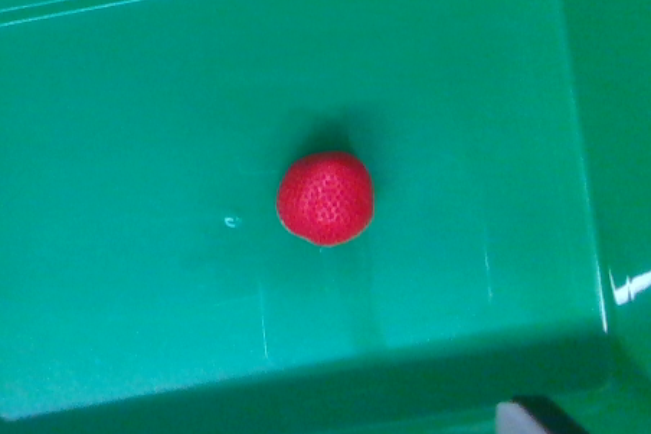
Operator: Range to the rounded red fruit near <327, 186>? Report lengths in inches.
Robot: 17.5 inches.
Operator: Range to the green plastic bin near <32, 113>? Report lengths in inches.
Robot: 19.4 inches.
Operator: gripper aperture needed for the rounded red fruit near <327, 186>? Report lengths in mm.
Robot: 50 millimetres.
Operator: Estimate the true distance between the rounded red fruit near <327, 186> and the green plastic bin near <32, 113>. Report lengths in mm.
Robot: 171 millimetres.
